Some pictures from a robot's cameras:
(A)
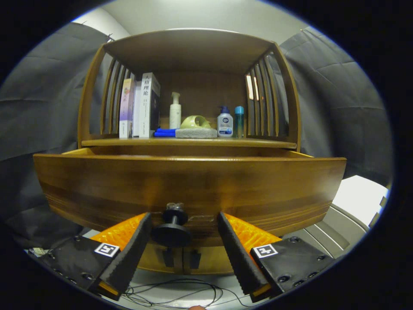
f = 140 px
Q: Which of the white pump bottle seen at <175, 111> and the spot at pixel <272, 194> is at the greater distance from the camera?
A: The white pump bottle seen at <175, 111>.
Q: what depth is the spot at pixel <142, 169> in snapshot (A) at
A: 0.129 m.
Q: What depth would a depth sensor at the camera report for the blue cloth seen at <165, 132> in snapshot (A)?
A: 0.441 m.
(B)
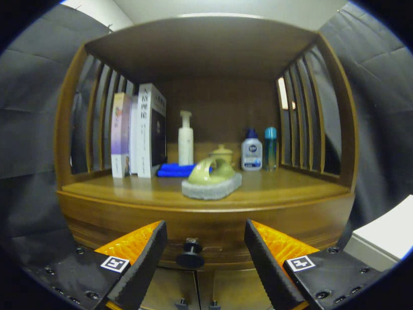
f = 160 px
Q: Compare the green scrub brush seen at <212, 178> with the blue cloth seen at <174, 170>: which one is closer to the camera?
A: The green scrub brush.
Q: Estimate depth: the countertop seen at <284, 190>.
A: 0.251 m.
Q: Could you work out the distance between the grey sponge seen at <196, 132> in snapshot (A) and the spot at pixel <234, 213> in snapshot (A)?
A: 0.198 m.
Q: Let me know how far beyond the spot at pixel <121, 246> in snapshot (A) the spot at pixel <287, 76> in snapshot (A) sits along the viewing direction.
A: 0.204 m.
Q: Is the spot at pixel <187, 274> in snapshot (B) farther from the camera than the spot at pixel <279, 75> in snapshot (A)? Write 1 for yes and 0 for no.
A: 0
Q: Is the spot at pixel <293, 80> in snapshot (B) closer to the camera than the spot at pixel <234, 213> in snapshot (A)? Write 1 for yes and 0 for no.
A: 0
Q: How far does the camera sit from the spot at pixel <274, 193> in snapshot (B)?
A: 0.238 m.
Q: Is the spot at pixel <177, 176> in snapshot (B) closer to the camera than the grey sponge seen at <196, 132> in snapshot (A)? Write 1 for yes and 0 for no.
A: 0
